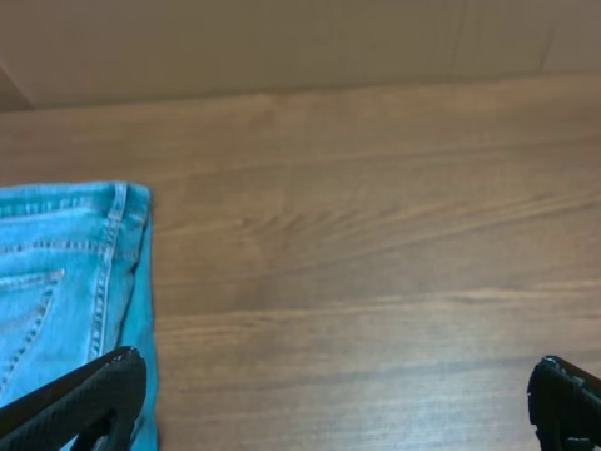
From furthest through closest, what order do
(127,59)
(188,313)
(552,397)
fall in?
(127,59) → (188,313) → (552,397)

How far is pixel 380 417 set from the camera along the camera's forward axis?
1.108ft

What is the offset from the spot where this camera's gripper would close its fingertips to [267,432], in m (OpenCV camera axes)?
(-0.036, 0.139, 0.247)

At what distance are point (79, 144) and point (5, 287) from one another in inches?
10.19

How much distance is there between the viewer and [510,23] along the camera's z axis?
1.814 feet

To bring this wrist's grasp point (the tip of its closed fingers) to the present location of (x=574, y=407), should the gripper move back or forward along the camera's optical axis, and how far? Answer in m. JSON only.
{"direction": "back", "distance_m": 0.021}

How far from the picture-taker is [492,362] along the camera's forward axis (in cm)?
35.4

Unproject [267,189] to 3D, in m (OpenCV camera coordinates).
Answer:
(-0.040, -0.044, 0.515)

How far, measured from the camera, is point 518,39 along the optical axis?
1.881 feet

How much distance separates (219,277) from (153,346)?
0.298ft

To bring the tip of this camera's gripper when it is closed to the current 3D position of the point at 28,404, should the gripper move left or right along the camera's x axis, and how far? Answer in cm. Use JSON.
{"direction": "left", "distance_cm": 5.2}

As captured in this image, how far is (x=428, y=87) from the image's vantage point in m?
0.619

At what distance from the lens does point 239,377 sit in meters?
0.373

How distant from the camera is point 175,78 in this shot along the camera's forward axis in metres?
0.630

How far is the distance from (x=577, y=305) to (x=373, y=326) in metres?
0.206

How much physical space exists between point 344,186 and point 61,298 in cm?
31.7

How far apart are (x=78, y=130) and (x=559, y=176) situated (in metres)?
0.669

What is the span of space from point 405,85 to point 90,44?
45.5 cm

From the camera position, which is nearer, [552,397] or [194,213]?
[552,397]

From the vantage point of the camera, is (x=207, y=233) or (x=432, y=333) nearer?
(x=432, y=333)

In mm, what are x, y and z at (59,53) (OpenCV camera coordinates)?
(-335, -241, 601)

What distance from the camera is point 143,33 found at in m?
0.573

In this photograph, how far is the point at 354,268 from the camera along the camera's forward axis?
16.99 inches

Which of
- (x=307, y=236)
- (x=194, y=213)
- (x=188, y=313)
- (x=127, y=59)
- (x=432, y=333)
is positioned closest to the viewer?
(x=432, y=333)

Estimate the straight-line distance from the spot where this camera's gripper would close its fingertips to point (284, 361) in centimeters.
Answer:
29.9

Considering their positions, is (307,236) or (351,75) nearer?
(307,236)

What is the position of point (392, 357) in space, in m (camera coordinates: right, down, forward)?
(0.085, 0.122, 0.368)
